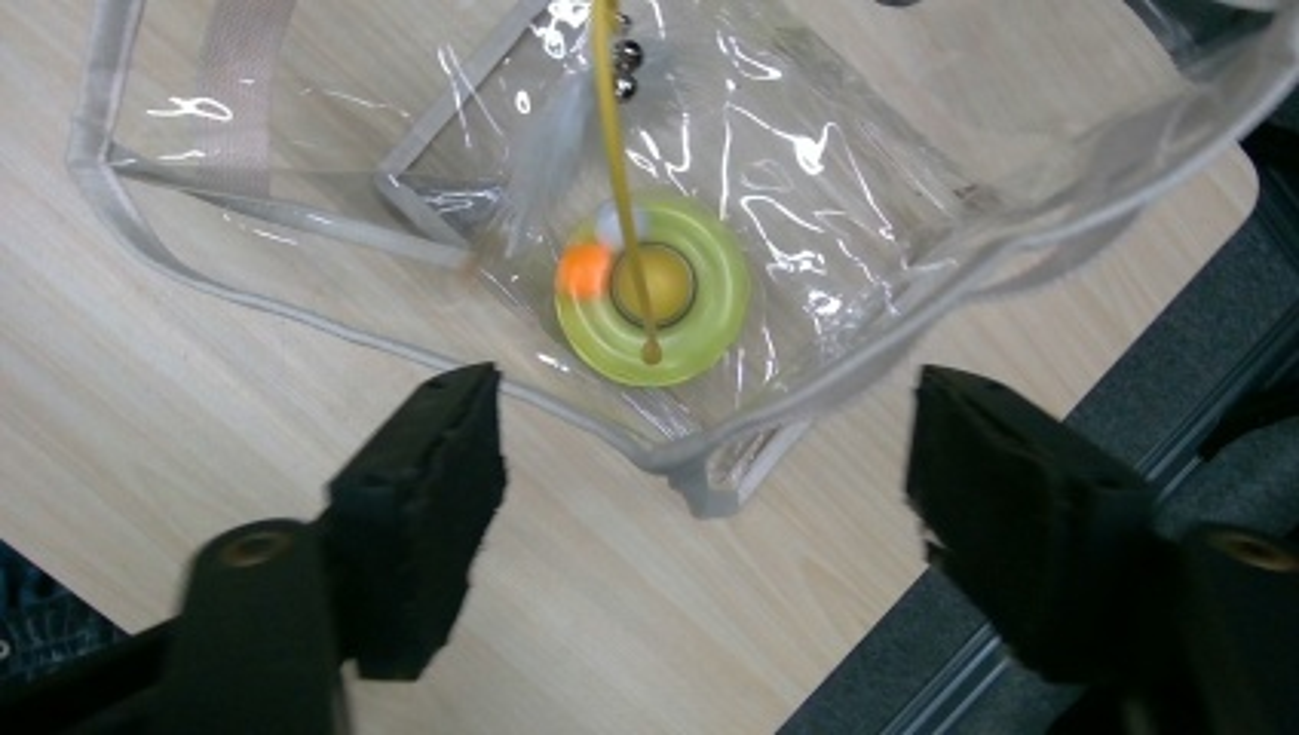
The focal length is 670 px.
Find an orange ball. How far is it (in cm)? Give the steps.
Pixel: (583, 267)
Edges: (579, 299), (589, 242)
Apparent size = √((589 − 579)² + (299 − 242)²) = 58 px
True size ≈ 2.7 cm
Depth = focal length × true size ÷ apparent size = 670 × 2.7 ÷ 58 = 31.2 cm
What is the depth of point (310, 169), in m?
0.319
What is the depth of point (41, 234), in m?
0.307
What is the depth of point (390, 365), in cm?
33.3
